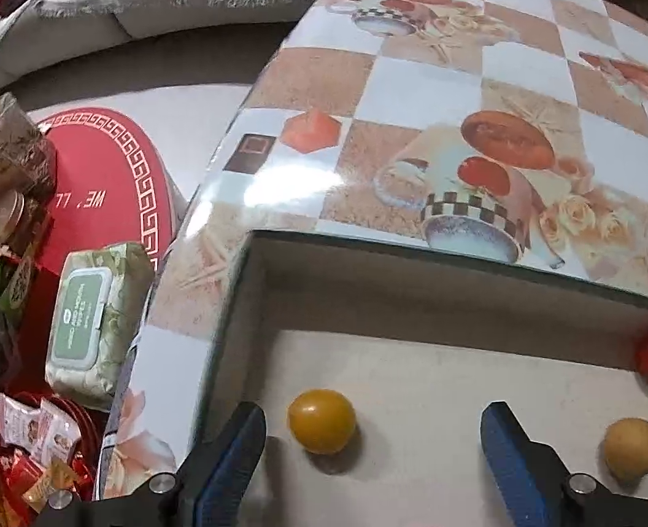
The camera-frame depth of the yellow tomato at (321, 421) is 114 millimetres.
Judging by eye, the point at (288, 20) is 870 millimetres from the camera.
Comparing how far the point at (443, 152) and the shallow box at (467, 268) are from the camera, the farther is the point at (443, 152).
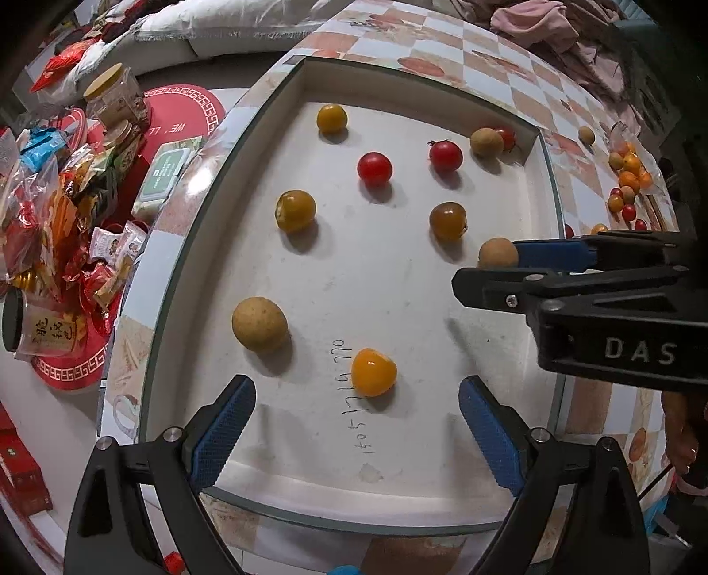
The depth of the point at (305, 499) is 110 millimetres.
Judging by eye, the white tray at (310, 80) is 172 millimetres from the camera.
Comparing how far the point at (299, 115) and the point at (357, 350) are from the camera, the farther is the point at (299, 115).
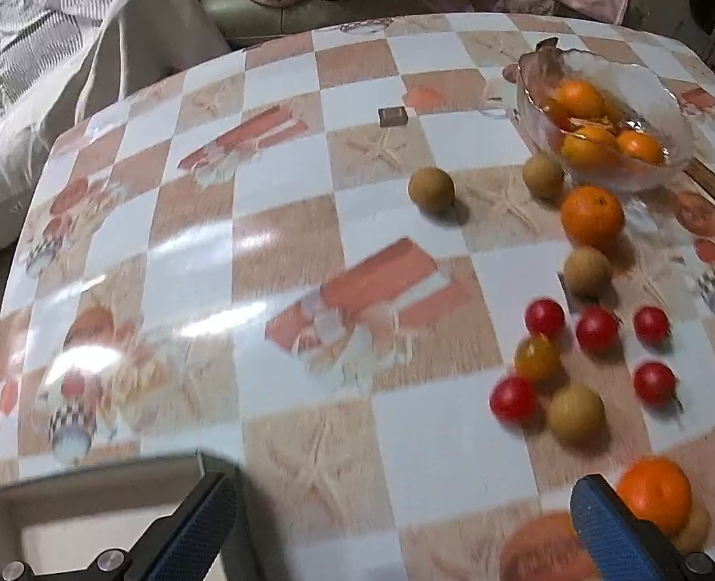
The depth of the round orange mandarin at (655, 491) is 115 millimetres.
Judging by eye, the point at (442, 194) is 212 millimetres from the camera.
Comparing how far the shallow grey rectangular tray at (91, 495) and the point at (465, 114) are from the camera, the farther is the point at (465, 114).
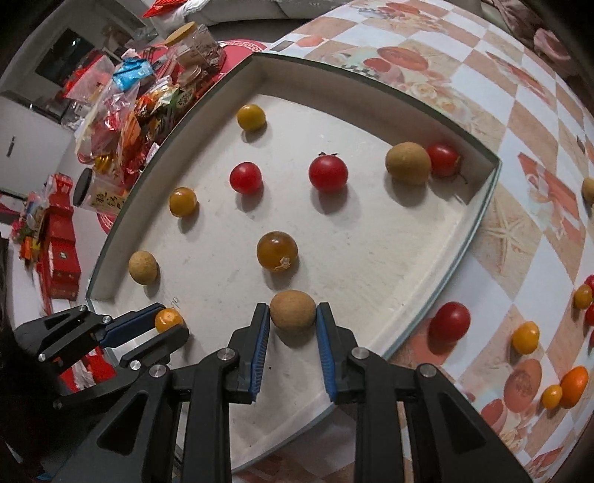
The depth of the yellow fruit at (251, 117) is 148 millimetres.
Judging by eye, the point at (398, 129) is 128 millimetres from the camera.
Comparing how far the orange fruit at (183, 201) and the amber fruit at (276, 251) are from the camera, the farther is the orange fruit.
